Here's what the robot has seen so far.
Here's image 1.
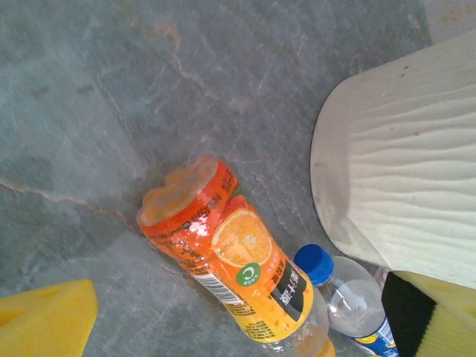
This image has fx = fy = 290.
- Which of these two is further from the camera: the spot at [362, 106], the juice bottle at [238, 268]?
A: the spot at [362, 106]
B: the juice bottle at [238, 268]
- A
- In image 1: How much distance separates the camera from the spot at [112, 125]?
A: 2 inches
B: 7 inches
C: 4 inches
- B
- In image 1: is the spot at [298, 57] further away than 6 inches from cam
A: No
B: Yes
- B
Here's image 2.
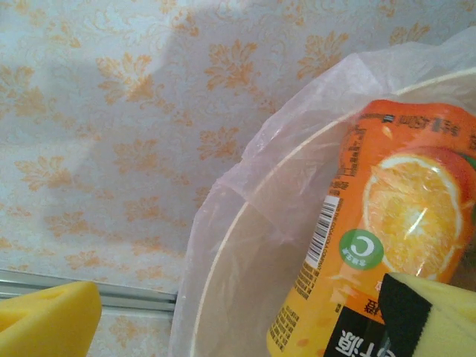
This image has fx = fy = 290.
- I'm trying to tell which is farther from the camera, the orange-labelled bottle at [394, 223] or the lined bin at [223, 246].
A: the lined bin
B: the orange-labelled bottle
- A
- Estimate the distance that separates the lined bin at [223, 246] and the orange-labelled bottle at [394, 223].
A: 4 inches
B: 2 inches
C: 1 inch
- A
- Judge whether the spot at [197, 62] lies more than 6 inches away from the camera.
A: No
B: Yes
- B
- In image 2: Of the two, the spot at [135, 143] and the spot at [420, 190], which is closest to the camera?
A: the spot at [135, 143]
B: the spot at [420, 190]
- B
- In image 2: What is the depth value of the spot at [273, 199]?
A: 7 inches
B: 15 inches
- A
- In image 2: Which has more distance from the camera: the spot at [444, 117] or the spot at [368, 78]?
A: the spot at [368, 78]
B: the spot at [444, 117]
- A
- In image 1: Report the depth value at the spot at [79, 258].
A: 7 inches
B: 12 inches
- A
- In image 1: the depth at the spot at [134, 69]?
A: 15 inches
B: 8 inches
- B
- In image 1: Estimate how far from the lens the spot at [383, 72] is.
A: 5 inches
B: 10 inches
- B
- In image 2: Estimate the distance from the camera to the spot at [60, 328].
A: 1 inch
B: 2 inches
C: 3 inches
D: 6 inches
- C
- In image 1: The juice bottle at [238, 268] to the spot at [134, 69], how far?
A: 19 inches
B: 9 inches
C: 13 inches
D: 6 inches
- D
